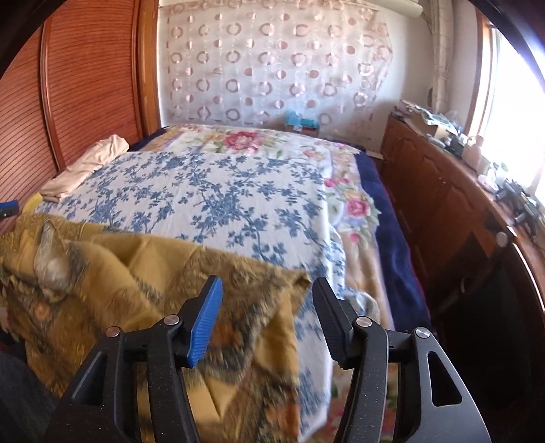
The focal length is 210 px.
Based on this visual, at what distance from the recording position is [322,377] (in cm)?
14.6

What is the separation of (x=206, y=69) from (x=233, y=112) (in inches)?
22.45

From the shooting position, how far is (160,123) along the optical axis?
205.3 centimetres

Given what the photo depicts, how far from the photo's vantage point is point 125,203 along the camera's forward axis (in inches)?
12.21

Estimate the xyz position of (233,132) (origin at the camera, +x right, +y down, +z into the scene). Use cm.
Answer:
(-22.9, -64.2, 132.7)

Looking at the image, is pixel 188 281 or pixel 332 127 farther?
pixel 332 127

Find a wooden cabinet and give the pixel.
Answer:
(460, 204)

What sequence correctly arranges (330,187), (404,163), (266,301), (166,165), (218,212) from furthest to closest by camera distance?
(404,163), (330,187), (166,165), (218,212), (266,301)

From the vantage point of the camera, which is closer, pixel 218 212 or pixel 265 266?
pixel 265 266

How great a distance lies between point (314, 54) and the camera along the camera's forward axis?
141.2 centimetres

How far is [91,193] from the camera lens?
333 millimetres

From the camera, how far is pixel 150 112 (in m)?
1.81

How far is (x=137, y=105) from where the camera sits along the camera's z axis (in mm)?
1067

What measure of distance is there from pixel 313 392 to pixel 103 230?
1.042 ft

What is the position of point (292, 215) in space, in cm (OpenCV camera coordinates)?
(3.7, -1.5, 30.8)

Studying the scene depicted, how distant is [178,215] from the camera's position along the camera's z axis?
29.4 cm

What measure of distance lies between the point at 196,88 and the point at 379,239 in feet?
7.13

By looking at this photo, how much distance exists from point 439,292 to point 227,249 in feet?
4.06
